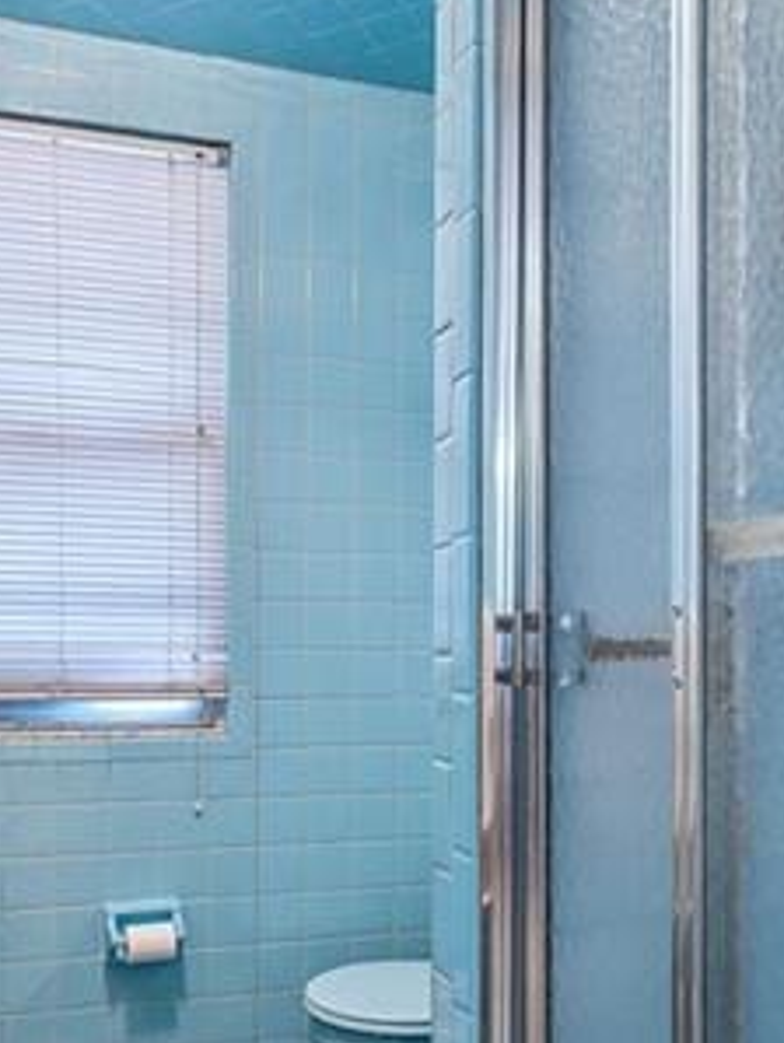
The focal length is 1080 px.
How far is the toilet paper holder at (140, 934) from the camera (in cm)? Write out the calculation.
Endpoints: (104, 934), (186, 934)
Physical size ~ 18.4 cm
Size in the image = 186 - 104 = 82 px
Distance = focal length * physical size / size in the image = 1080 * 18.4 / 82 = 242.3 cm
